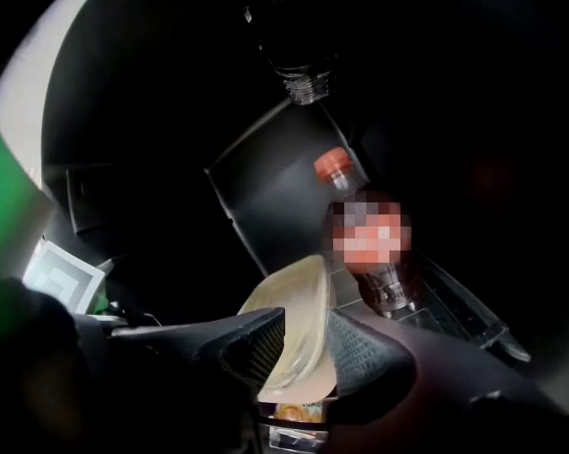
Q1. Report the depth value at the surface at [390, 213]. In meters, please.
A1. 0.101

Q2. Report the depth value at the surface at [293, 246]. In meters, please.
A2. 0.327

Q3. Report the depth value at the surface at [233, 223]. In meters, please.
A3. 0.359

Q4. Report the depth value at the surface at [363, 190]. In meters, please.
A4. 0.115

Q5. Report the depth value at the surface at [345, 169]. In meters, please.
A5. 0.117

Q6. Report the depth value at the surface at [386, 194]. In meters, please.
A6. 0.110

